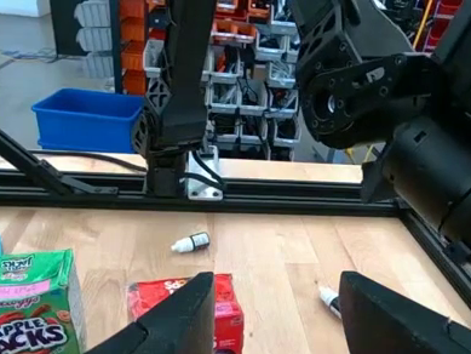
Question: In the wrist image, what vertical offset does the green cereal box at <12, 308> have from the end effector's pointing axis?
A) 91 millimetres down
B) 91 millimetres up
Answer: A

Question: Advance the TCP 55 millimetres along its approach direction: would it remain short of the green cereal box at <12, 308>?
A) Yes
B) No
Answer: A

Question: In this wrist-cam shot, should you move up or down to point straight at the red box at <228, 327>?
A) up
B) down
Answer: B

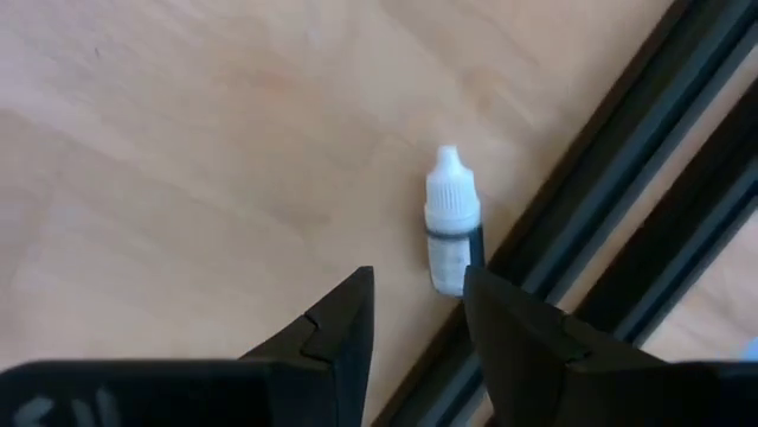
Question: In the wrist image, what vertical offset does the small white dropper bottle at <451, 225> have from the end effector's pointing axis?
Answer: 9 millimetres up

Question: Advance the TCP 10 millimetres along its approach direction: would it remain short of the small white dropper bottle at <451, 225>?
A) Yes
B) No
Answer: A

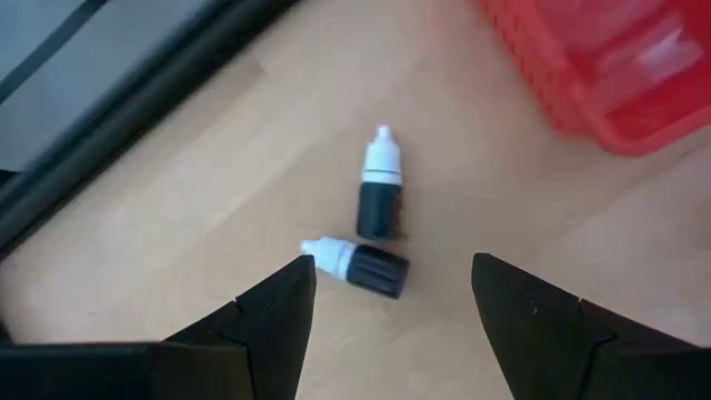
Question: In the wrist image, what vertical offset does the red bin at <600, 60> have from the end effector's pointing axis?
A) 60 millimetres down
B) 60 millimetres up
Answer: B

Question: Advance the TCP 40 millimetres along its approach direction: would it remain short of the red bin at <600, 60>?
A) No
B) Yes
Answer: B

